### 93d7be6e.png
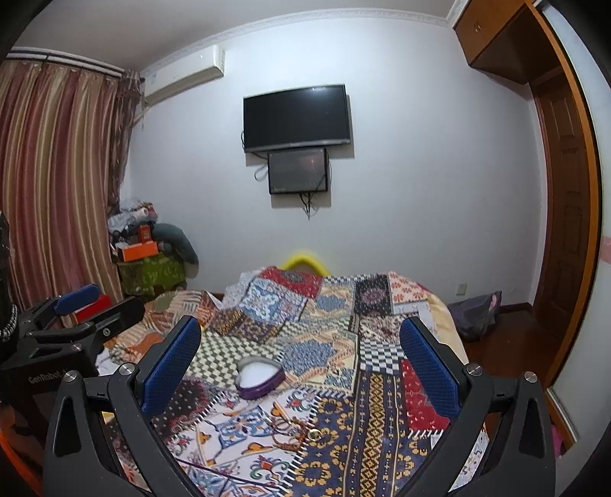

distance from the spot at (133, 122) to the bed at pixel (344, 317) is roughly 2.58m
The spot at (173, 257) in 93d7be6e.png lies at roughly 1.72m from the camera.
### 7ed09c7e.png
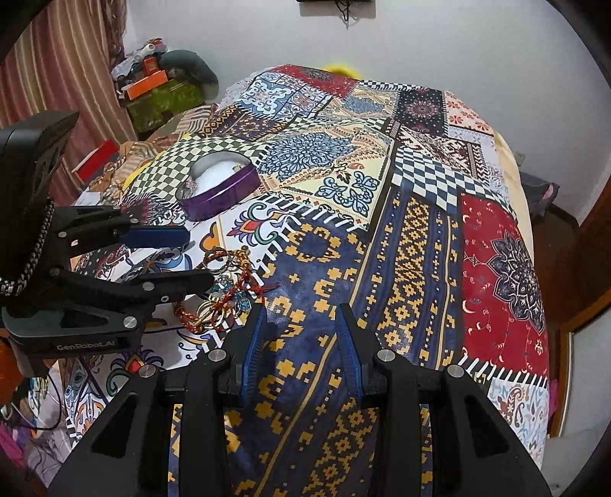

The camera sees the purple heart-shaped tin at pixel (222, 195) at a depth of 0.25m.
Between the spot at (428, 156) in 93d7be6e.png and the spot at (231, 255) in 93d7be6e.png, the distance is 1.61m.
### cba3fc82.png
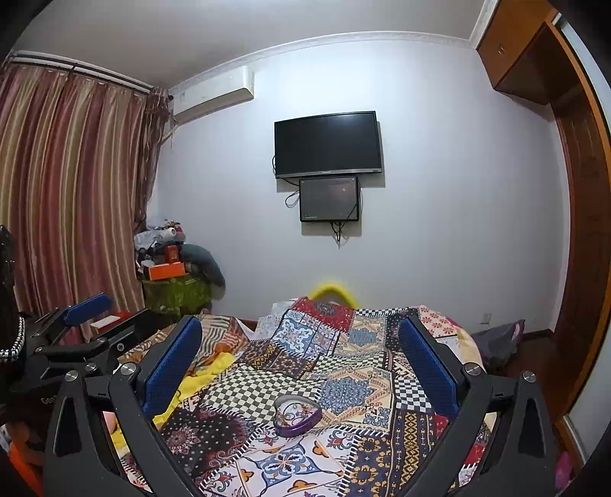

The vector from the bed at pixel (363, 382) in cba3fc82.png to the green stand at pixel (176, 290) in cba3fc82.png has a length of 1.49m.
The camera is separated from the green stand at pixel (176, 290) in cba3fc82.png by 1.55m.
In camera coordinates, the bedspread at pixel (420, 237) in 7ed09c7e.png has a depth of 0.19m.
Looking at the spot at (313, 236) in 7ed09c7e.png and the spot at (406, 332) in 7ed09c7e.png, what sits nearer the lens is the spot at (406, 332) in 7ed09c7e.png.
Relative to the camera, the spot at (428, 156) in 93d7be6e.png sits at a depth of 1.32m.
